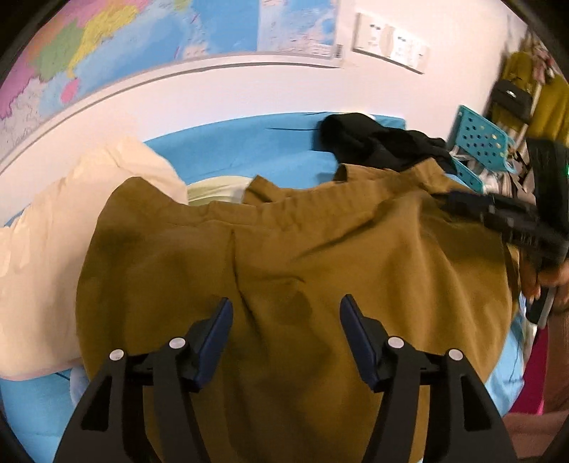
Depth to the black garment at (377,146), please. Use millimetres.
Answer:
272
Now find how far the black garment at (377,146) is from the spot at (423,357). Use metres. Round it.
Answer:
0.29
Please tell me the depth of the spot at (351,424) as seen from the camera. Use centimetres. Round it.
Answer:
8
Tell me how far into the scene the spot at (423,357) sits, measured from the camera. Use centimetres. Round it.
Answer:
7
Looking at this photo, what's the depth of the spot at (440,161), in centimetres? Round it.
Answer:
30
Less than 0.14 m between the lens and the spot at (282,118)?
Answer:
Nope.
